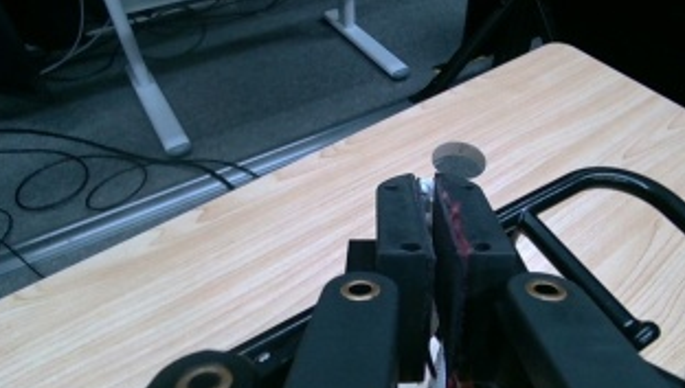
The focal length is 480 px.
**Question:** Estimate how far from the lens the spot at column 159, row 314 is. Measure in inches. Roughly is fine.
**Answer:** 13 in

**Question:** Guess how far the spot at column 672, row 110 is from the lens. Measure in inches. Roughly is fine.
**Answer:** 19 in

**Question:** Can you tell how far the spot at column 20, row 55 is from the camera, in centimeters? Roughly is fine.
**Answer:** 126 cm

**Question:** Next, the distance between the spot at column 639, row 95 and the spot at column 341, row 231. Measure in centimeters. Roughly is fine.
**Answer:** 37 cm

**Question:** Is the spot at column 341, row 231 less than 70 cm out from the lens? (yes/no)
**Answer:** yes

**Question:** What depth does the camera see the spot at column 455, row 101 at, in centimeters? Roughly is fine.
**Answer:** 49 cm

